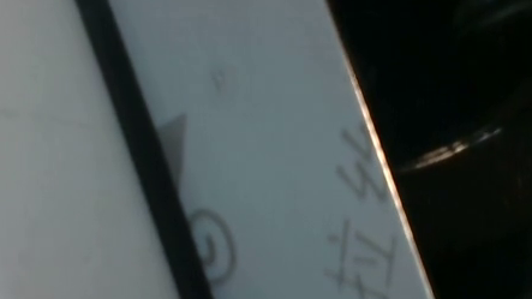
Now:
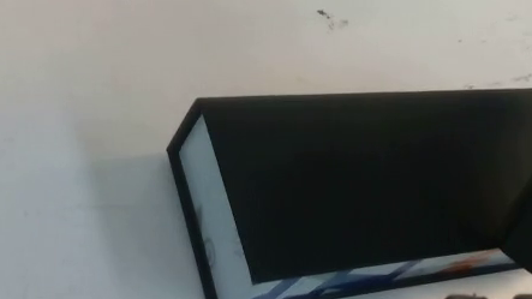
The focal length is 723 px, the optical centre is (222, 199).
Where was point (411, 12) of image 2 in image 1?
out of view
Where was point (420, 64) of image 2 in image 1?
out of view
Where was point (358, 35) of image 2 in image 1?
out of view
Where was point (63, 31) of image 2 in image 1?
out of view
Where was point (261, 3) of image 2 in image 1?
out of view
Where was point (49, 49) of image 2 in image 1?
out of view
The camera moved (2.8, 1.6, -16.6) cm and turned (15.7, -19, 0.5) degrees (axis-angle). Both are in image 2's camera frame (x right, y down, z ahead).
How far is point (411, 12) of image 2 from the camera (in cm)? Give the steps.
Match in image 1: out of view, so can't triangulate
Estimated depth: about 37.9 cm
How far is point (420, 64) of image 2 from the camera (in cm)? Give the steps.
Match in image 1: out of view, so can't triangulate
Estimated depth: about 36.3 cm
